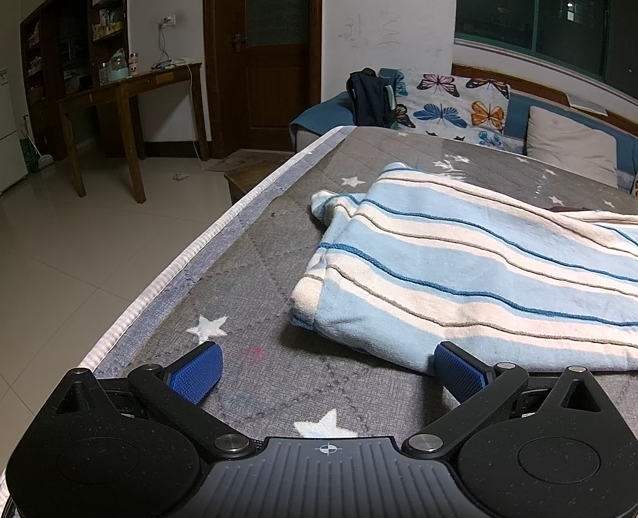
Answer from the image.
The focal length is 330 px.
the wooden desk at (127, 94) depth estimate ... 58.4 inches
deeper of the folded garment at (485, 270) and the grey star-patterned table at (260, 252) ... The grey star-patterned table
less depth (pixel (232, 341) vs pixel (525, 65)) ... Pixel (232, 341)
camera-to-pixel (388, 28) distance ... 61.8 inches
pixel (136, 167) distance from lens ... 66.6 inches
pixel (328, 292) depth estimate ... 5.9 inches
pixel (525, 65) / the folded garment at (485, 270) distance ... 100.4 inches
